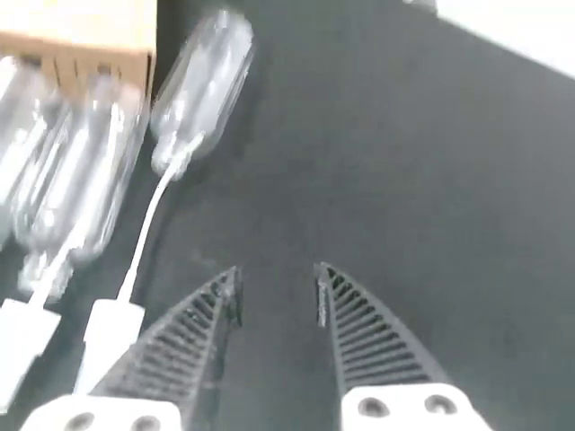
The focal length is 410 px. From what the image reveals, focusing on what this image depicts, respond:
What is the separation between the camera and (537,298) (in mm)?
285

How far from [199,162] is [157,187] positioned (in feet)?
0.101

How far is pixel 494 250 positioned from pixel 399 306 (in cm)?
9.6

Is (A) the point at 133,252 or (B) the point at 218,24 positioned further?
(B) the point at 218,24

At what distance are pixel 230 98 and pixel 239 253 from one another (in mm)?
108

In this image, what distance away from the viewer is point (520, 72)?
0.397 metres

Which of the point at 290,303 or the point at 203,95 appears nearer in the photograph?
the point at 290,303

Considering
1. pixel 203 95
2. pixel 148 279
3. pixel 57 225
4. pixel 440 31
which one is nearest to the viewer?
pixel 57 225

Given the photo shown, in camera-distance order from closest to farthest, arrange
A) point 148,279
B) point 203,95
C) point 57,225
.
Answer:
1. point 57,225
2. point 148,279
3. point 203,95

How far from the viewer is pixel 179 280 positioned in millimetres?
211

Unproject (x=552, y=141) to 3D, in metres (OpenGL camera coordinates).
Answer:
(0.240, 0.062, -0.365)

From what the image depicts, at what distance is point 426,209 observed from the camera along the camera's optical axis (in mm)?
286

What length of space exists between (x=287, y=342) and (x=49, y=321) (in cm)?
11.3

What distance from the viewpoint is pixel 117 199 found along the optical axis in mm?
206

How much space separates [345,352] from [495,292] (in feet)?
0.735

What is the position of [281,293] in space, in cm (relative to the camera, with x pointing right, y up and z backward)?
(-0.1, -4.6, -22.6)

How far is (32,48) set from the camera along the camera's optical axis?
0.663ft

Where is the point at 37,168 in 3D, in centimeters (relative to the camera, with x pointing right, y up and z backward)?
(-11.0, 1.9, -18.4)

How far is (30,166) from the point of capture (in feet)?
0.601

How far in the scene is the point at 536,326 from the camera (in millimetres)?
274

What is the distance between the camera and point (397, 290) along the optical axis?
251 millimetres

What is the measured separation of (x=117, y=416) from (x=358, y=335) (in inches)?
2.14
